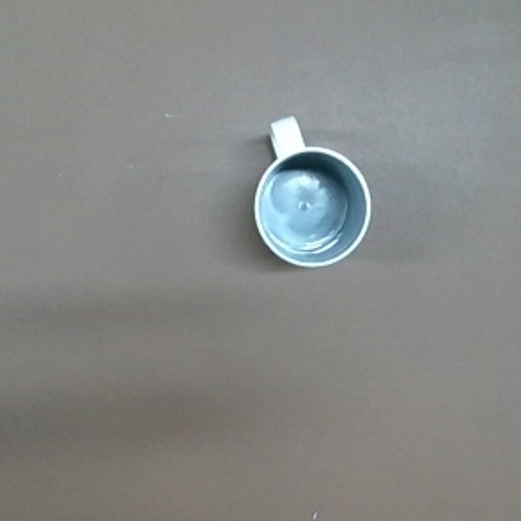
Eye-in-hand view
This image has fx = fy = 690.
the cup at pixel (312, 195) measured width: 92 millimeters
